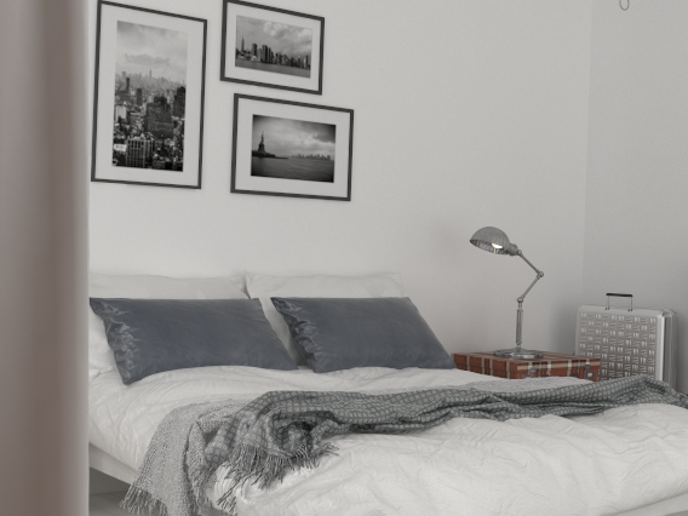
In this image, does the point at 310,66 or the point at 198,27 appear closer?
the point at 198,27

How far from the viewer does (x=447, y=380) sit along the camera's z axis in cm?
450

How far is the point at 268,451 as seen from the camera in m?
3.16

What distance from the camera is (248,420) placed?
3398 mm

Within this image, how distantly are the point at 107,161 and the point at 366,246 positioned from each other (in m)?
1.52

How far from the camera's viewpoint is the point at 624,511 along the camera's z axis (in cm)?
346

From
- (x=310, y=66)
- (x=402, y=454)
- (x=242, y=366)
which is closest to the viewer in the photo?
(x=402, y=454)

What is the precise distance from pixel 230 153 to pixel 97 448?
1661mm

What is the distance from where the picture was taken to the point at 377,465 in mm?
3025

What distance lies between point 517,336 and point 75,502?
17.0ft

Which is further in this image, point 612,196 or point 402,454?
point 612,196

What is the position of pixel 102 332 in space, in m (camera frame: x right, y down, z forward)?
(-0.99, 0.30, 4.46)

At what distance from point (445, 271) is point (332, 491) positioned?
330 centimetres

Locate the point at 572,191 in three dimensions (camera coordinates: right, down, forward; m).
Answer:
(1.45, -0.42, 6.73)

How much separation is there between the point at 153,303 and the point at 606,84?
350cm

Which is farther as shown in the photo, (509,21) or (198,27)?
(509,21)

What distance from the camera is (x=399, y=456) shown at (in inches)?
122

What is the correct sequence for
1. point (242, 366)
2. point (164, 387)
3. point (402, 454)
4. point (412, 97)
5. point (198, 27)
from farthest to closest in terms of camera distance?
point (412, 97) > point (198, 27) > point (242, 366) > point (164, 387) > point (402, 454)

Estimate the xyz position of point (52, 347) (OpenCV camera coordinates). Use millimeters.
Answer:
(-198, 60, 744)

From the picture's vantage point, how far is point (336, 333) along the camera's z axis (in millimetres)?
4875

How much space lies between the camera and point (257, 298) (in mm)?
4965

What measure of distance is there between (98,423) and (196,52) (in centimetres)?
193

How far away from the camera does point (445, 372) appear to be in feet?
15.6
